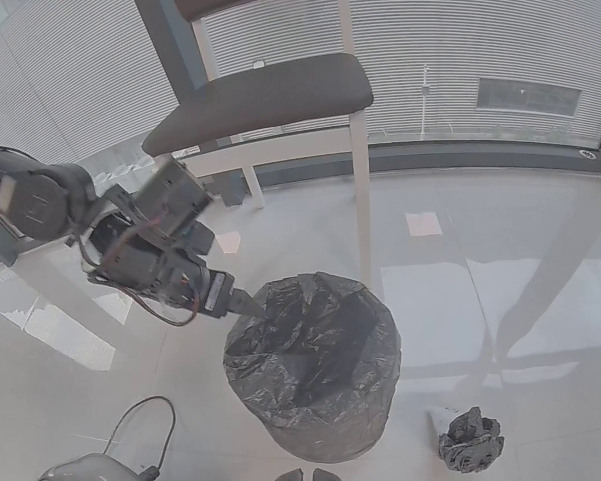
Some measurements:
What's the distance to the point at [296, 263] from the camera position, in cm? 81.4cm
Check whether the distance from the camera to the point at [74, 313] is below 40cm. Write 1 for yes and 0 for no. 0
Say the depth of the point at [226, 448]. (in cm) 48.3cm
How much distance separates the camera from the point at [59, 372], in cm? 70.2cm
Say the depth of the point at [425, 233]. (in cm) 80.3cm
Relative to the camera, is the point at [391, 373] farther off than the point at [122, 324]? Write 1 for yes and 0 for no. 0
